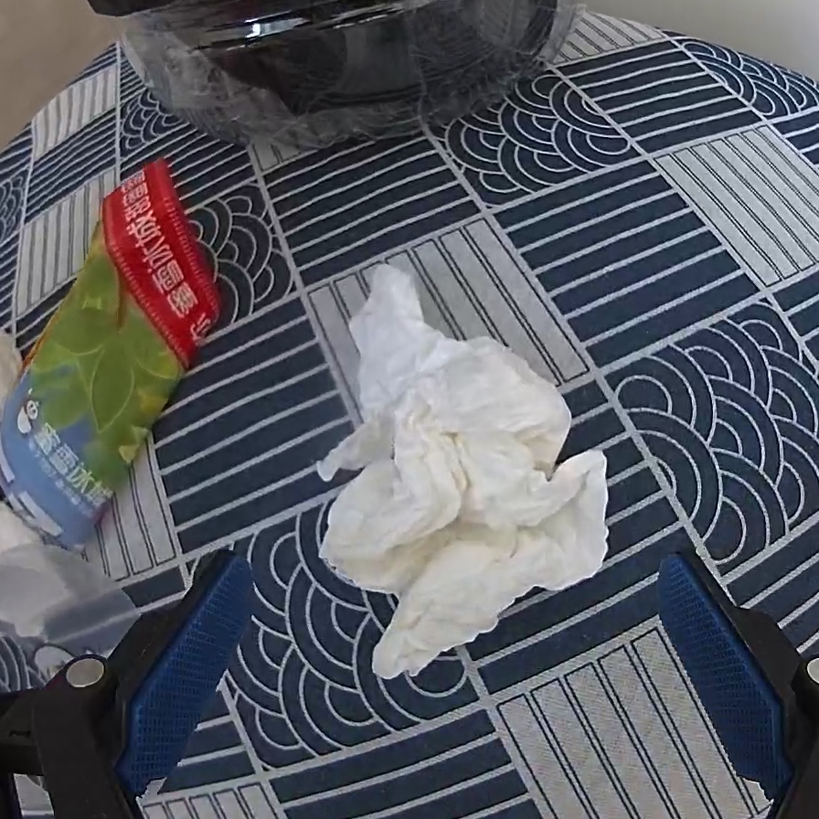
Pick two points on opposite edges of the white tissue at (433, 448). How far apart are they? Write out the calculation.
True span ≈ 6.2 cm
Endpoints: (332, 505), (549, 384)
Span in pixels = √((549 − 332)² + (505 − 384)²) = 248 px
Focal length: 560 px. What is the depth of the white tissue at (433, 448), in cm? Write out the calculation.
Distance from the camera = focal length × true span ÷ span in pixels = 560 × 6.2 ÷ 248 = 14.0 cm
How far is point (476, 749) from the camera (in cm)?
13.5
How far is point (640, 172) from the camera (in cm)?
20.3
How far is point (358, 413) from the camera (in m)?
0.178
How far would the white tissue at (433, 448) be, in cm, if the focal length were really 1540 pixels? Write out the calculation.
Distance from the camera = focal length × true span ÷ span in pixels = 1540 × 6.2 ÷ 248 = 38.5 cm
